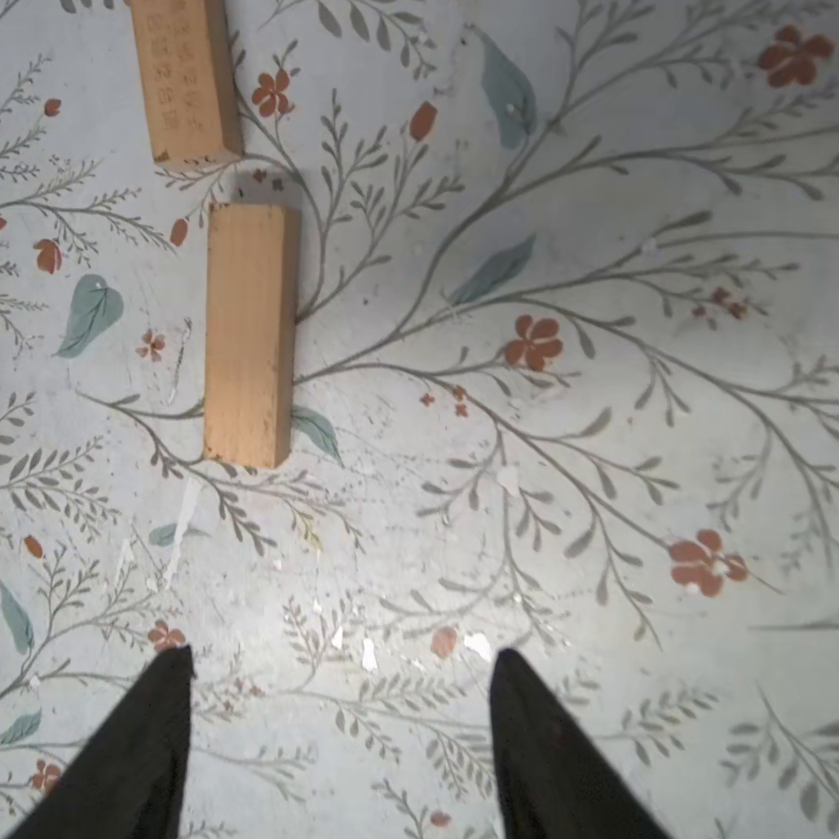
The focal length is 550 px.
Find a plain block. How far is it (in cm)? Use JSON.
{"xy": [249, 333], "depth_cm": 16.8}
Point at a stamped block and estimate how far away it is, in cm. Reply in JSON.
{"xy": [178, 24], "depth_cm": 16.1}
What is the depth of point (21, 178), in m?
0.20
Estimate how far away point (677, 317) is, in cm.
15.1
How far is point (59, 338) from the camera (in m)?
0.20
